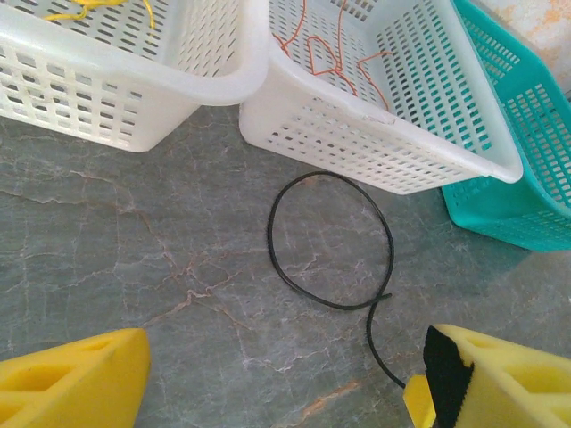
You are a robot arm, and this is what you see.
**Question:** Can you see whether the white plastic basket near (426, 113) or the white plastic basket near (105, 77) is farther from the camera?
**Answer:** white plastic basket near (426, 113)

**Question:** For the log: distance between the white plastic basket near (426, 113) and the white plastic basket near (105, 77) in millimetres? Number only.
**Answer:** 349

